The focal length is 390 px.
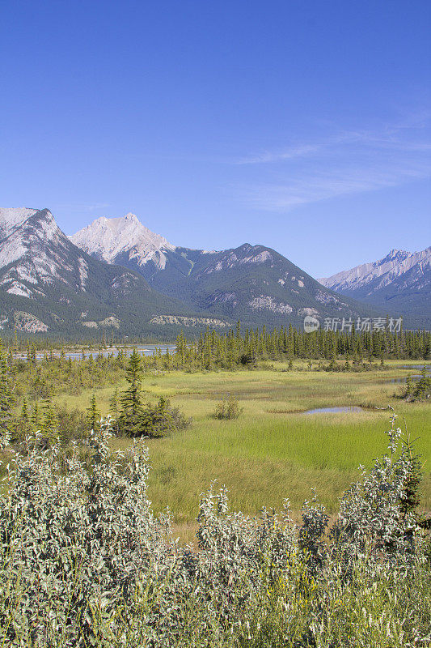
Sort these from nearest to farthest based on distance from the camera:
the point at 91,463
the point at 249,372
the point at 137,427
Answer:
1. the point at 91,463
2. the point at 137,427
3. the point at 249,372

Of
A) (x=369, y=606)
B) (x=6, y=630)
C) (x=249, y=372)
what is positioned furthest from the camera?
(x=249, y=372)

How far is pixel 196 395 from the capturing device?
4756 centimetres

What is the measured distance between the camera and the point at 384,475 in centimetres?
666

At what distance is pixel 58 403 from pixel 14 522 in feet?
116

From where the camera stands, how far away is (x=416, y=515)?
319 inches

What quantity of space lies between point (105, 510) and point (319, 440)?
2026 cm

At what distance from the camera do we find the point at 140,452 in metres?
6.08

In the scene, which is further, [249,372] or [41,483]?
[249,372]

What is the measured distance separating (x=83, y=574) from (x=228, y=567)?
2.00 metres

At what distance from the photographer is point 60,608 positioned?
463cm

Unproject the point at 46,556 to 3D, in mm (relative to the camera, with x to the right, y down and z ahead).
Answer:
(-2217, 3050, 5168)

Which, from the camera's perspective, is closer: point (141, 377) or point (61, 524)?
point (61, 524)

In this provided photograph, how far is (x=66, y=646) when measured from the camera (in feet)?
14.5

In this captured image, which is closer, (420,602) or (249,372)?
(420,602)

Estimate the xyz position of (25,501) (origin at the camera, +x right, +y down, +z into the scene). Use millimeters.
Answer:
(-2499, 2334, 5180)

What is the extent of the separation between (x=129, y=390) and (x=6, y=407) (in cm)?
762

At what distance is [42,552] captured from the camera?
5.03 m

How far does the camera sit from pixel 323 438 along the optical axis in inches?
941

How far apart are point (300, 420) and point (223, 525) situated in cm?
2460

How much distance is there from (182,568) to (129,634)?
1670 millimetres

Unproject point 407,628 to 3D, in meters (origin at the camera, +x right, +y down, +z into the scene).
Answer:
(2.31, 3.65, 4.73)

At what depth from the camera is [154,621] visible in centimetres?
475
